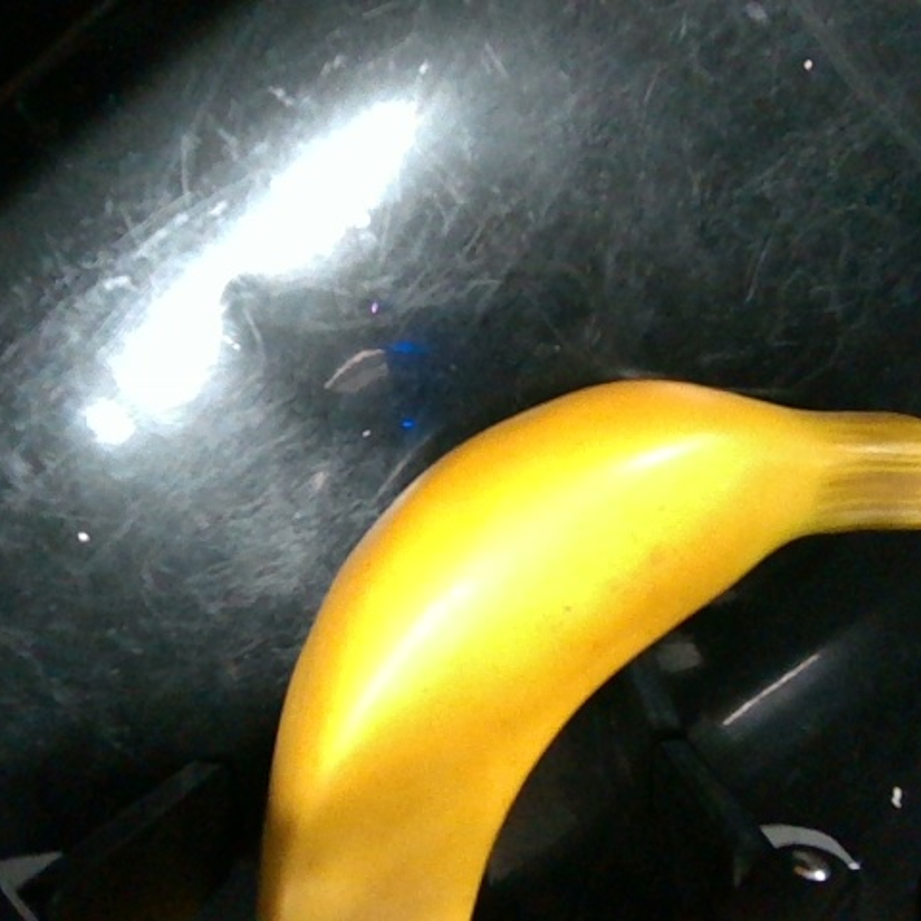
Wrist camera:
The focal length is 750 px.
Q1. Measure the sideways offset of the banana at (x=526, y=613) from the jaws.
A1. 15mm right.

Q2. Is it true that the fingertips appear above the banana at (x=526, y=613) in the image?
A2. No.

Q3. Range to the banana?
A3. It's 93mm away.

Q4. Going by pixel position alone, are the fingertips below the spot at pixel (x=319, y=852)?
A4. No.

